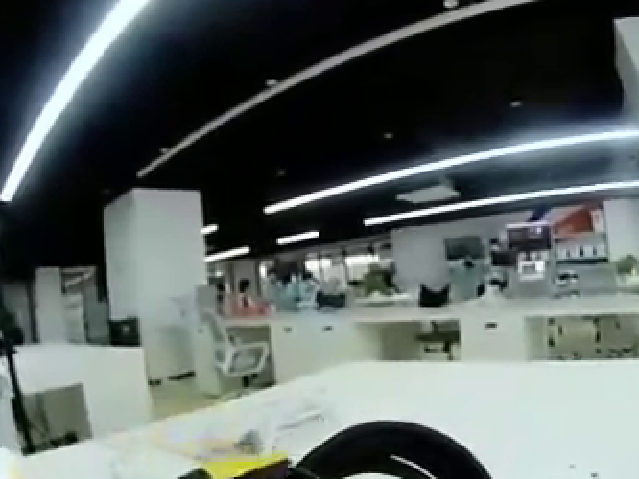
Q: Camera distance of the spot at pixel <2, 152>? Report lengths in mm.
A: 3112
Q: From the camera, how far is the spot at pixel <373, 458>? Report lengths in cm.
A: 12
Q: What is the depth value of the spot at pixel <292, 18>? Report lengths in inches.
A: 101
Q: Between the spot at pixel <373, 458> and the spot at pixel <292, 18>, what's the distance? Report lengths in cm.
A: 295
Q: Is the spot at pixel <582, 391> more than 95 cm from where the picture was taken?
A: no
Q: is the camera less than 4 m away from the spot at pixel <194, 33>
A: yes
